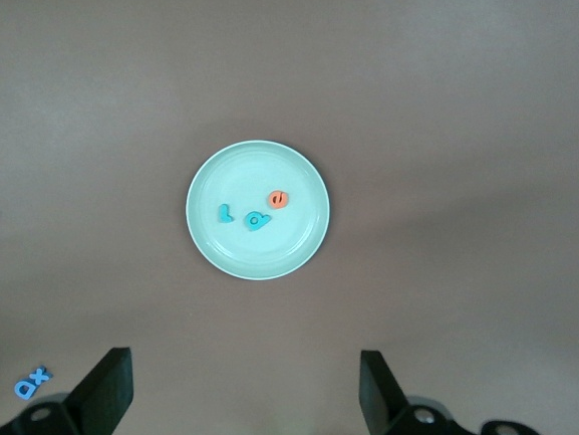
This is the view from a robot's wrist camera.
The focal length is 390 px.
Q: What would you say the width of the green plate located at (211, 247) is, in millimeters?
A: 200 mm
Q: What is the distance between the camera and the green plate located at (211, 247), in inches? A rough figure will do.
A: 22 in
